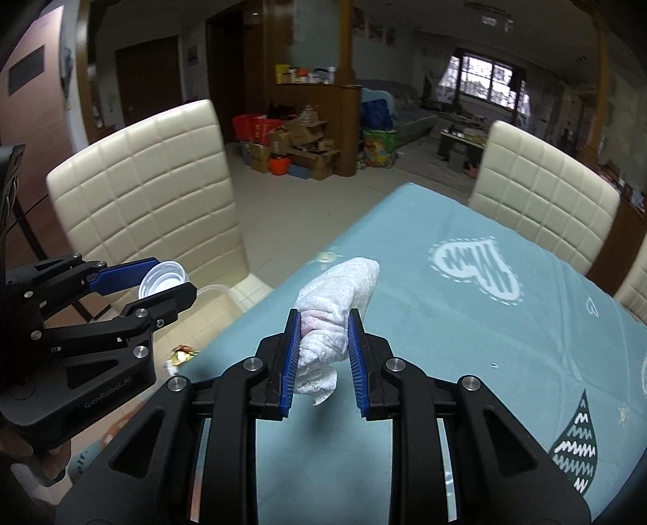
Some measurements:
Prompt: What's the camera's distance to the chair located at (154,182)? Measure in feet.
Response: 1.3 ft from the camera.

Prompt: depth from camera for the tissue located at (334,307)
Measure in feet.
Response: The tissue located at (334,307) sits about 0.4 ft away.

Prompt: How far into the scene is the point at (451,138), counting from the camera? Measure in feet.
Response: It's roughly 8.2 ft from the lens.

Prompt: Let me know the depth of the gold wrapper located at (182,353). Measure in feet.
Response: It's roughly 1.4 ft from the lens.

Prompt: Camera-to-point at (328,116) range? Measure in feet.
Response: Estimated at 6.3 ft.

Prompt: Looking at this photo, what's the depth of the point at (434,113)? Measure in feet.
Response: Approximately 12.6 ft.

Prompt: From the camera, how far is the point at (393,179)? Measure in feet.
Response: The camera is 7.3 ft from the point at (393,179).

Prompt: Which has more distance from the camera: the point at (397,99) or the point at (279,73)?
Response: Probably the point at (397,99).

